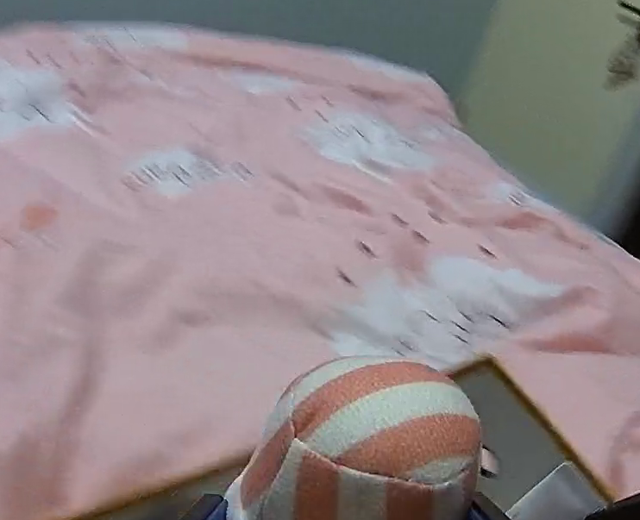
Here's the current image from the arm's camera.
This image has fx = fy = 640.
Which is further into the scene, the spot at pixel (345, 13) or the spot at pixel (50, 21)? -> spot at pixel (345, 13)
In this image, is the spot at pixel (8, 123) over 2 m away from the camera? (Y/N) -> N
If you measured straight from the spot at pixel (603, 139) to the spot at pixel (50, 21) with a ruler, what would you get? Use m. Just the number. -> 1.96
